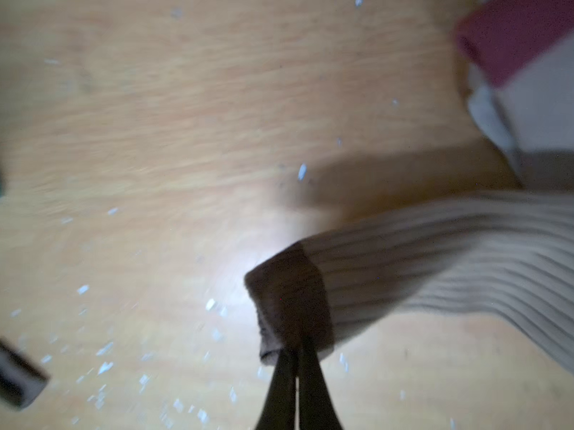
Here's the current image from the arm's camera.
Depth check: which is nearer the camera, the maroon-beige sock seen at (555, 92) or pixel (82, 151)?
The maroon-beige sock seen at (555, 92)
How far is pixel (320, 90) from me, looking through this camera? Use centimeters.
Approximately 12 centimetres
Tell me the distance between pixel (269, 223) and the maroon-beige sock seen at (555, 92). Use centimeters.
Approximately 13 centimetres
